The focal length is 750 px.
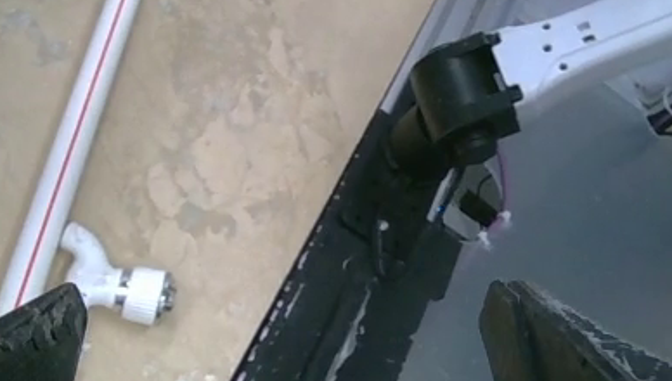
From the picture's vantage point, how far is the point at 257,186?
1.971ft

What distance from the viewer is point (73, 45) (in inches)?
22.80

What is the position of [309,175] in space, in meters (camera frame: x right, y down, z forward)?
(-0.023, -0.013, 0.628)

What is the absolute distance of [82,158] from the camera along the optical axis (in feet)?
1.76

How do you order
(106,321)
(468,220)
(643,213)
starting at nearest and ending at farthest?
(106,321)
(468,220)
(643,213)

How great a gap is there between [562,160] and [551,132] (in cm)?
3.1

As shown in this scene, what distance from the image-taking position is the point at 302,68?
0.67 m

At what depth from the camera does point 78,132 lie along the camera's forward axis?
0.54 m

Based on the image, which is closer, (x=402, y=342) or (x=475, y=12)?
(x=402, y=342)

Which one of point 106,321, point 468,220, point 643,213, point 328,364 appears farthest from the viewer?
point 643,213

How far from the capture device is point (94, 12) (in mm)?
598

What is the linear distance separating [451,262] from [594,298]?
16.1 cm

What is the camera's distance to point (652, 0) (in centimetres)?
51.0

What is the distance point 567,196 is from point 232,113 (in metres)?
0.35

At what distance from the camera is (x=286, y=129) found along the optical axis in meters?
0.64

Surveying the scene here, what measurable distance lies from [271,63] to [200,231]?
17.6cm

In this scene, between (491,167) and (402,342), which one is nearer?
(402,342)

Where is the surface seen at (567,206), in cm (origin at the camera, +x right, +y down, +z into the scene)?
(22.9, 1.6, 73.6)

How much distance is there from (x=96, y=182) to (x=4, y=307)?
0.12 meters

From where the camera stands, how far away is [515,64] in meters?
0.54

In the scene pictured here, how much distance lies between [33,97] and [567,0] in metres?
0.57

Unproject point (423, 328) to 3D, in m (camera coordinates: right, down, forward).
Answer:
(0.071, 0.111, 0.607)

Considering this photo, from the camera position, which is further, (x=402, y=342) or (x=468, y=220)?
(x=468, y=220)
